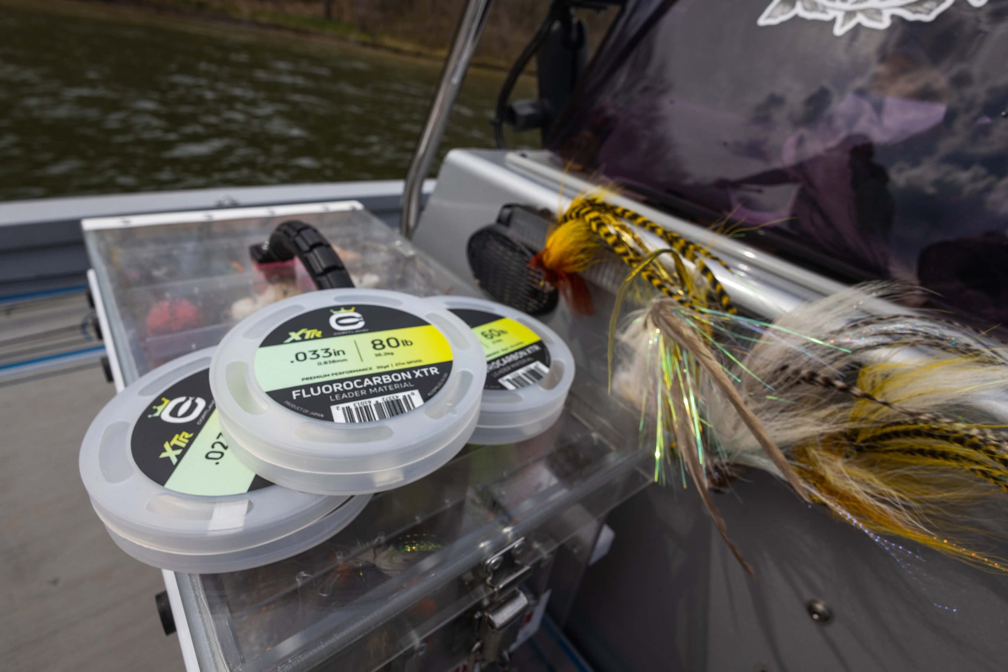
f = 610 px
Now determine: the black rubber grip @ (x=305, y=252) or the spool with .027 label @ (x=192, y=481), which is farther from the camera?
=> The black rubber grip.
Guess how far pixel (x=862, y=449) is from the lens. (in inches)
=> 9.6 inches.
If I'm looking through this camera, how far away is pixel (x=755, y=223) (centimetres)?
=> 32.6 centimetres.
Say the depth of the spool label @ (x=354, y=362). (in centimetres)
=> 25.0 centimetres.
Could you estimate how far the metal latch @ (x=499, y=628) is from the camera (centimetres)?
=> 27.1 centimetres.
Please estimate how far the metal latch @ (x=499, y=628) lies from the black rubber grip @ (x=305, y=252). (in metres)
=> 0.211 metres.
